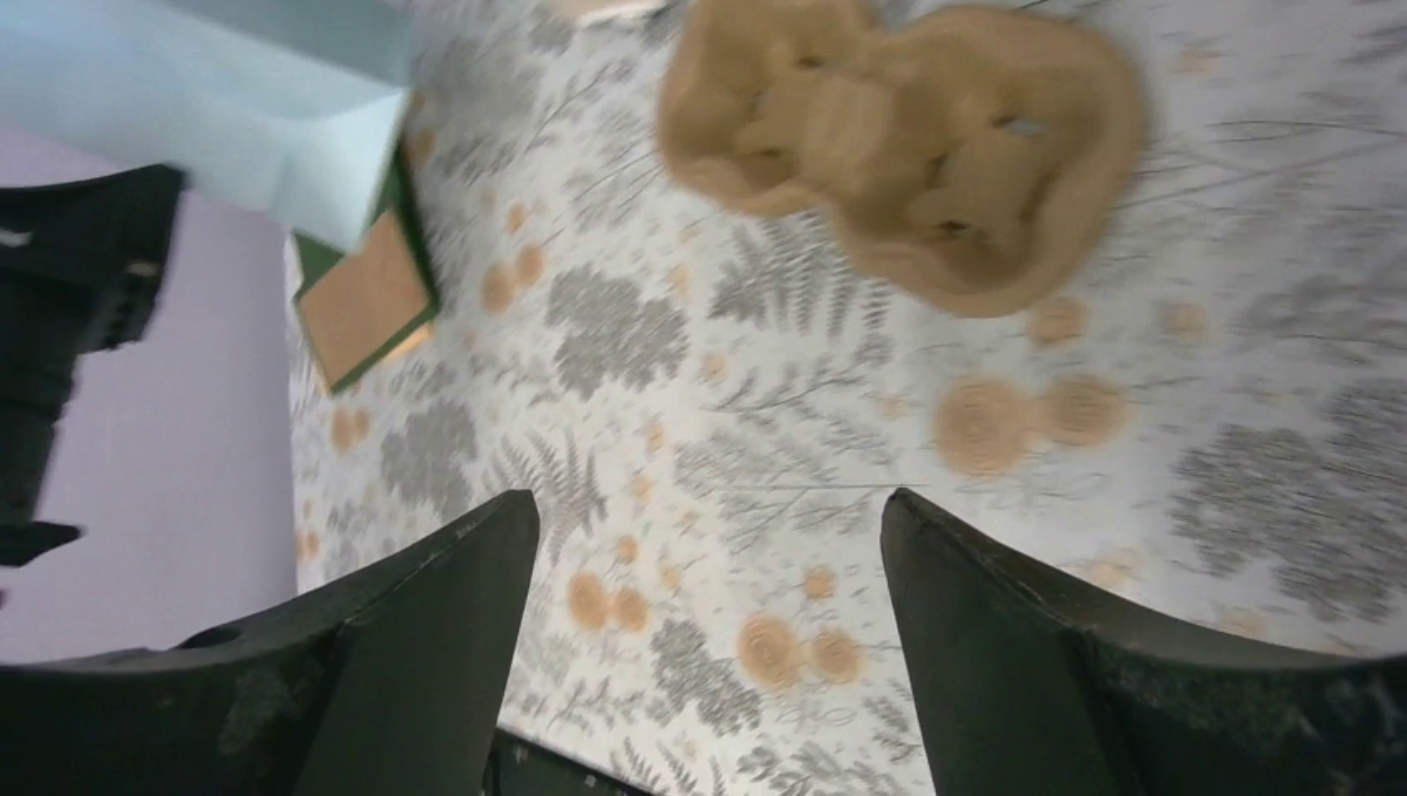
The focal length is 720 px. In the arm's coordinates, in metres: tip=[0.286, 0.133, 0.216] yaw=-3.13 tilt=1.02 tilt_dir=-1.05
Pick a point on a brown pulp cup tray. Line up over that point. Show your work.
Brown pulp cup tray: pixel (949, 128)
Where the gripper would land: (1011, 432)
Gap right in the image ≈ -0.021 m
Gap up in the image ≈ 0.131 m
Image right, in the arm's axes = (cos(yaw), sin(yaw)) = (cos(-3.13), sin(-3.13)) = (-1.000, -0.012)
Image up, in the arm's axes = (-sin(yaw), cos(yaw)) = (0.012, -1.000)
Move = gap right · image right + gap up · image up = -0.021 · (-1.000, -0.012) + 0.131 · (0.012, -1.000) = (0.023, -0.131) m
Target = tip + move = (0.286, 0.133) + (0.023, -0.131) = (0.309, 0.002) m
Distance to move = √(0.023² + (-0.131)²) = 0.133 m
Lined up before the move (within 0.02 m)? 0.133 ≥ 0.02, so no
